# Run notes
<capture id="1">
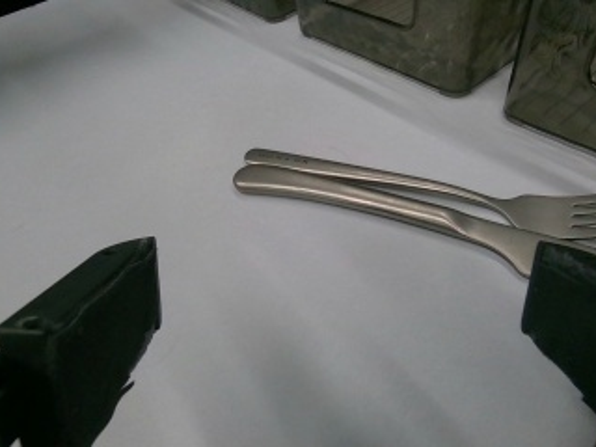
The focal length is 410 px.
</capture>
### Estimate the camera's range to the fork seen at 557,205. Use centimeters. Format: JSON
{"value_cm": 16.7}

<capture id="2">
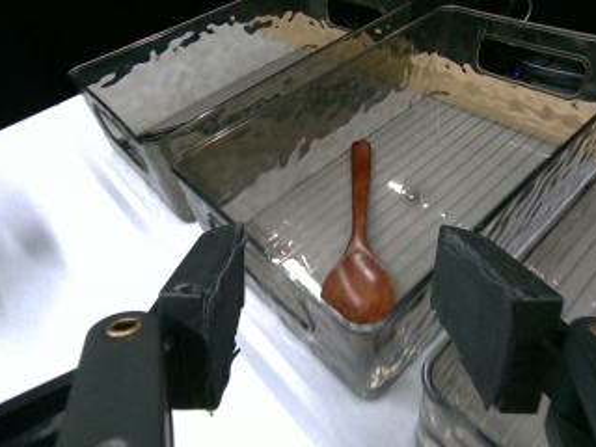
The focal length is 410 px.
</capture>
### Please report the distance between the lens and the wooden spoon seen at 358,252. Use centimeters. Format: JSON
{"value_cm": 24.2}

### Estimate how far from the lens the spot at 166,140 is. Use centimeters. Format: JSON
{"value_cm": 25.4}

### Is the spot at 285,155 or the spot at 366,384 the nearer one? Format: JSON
{"value": "spot at 366,384"}

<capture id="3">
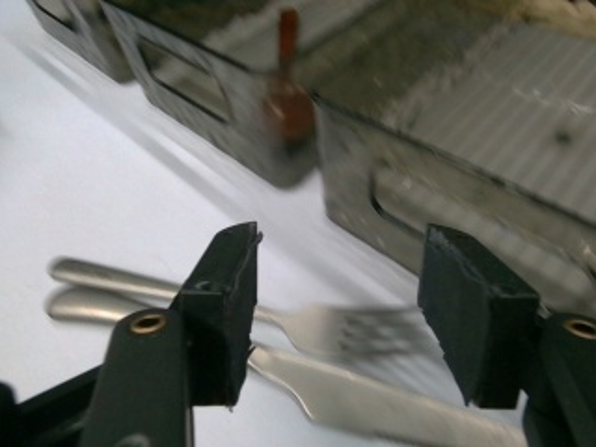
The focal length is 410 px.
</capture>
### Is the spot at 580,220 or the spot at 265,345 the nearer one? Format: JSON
{"value": "spot at 580,220"}

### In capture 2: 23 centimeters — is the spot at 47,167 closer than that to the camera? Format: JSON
{"value": false}

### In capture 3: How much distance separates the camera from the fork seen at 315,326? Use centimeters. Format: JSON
{"value_cm": 17.8}

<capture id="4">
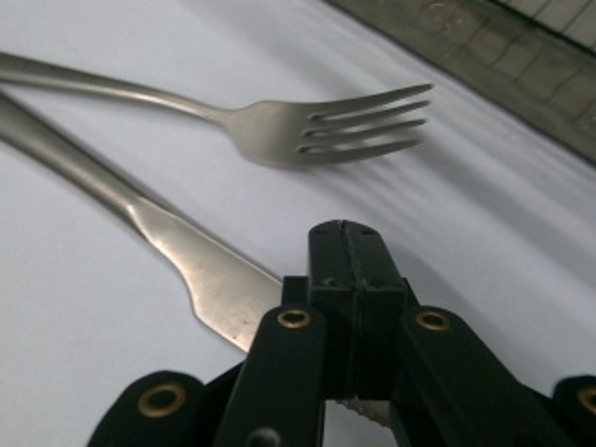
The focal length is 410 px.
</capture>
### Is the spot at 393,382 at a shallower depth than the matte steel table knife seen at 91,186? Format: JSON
{"value": true}

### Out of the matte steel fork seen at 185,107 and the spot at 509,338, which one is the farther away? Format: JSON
{"value": "matte steel fork seen at 185,107"}

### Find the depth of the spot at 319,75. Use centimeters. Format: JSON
{"value_cm": 13.4}

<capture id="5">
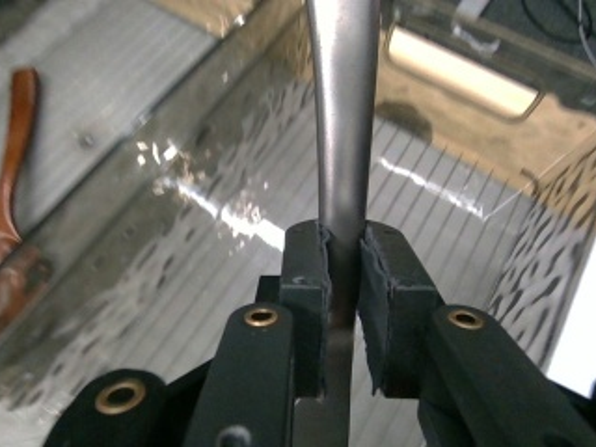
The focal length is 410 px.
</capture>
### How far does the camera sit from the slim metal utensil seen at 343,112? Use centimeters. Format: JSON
{"value_cm": 8.2}

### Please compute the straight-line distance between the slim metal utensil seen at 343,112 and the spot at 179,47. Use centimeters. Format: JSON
{"value_cm": 23.4}

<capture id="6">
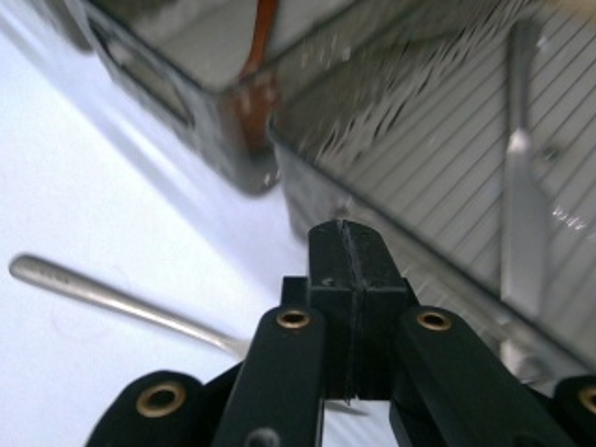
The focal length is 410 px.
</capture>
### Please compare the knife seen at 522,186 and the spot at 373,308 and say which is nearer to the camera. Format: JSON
{"value": "spot at 373,308"}

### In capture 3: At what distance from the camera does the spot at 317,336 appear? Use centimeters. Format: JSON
{"value_cm": 17.5}

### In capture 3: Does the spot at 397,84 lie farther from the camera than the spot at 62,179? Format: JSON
{"value": false}

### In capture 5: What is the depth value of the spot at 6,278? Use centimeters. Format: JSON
{"value_cm": 14.1}

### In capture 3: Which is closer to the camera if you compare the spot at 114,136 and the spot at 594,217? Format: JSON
{"value": "spot at 594,217"}

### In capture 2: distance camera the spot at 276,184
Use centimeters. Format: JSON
{"value_cm": 30.2}

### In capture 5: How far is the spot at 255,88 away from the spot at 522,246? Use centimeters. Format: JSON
{"value_cm": 16.1}

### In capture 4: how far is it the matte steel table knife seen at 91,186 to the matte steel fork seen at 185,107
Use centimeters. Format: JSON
{"value_cm": 3.9}

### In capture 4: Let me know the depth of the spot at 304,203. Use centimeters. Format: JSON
{"value_cm": 11.9}

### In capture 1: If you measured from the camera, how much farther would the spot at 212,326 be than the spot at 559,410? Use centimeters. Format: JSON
{"value_cm": 3.8}

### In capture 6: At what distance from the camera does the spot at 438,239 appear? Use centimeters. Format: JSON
{"value_cm": 19.7}

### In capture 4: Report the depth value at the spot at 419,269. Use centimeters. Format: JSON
{"value_cm": 10.9}

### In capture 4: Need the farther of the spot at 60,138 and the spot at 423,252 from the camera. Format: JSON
{"value": "spot at 60,138"}

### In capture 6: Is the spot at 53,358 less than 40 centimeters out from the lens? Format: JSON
{"value": true}

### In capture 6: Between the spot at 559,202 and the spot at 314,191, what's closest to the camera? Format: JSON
{"value": "spot at 314,191"}

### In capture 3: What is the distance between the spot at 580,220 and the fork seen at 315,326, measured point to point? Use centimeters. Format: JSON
{"value_cm": 10.7}

